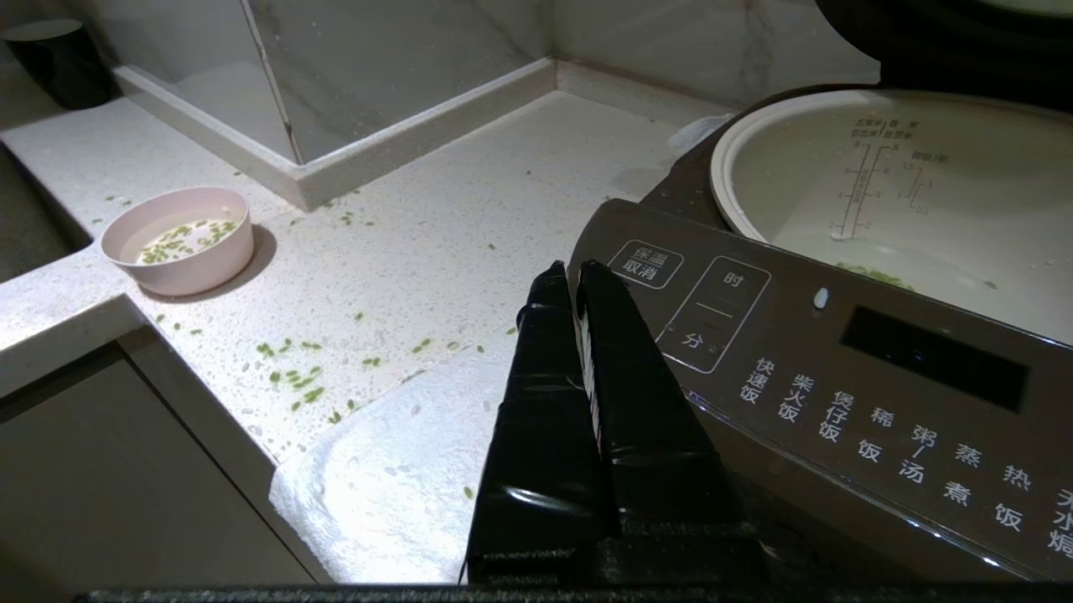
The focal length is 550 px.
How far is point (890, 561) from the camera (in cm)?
12.6
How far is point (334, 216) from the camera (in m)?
0.563
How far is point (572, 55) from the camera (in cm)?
75.8
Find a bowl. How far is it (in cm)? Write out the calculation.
Position in the image: (177, 241)
Opposite edges: (109, 258), (251, 227)
Size in the image = √((251 - 109)² + (258 - 227)²) = 145 px
Actual size ≈ 12.1 cm
Depth = focal length · actual size / size in the image = 550 · 12.1 / 145 = 45.9 cm
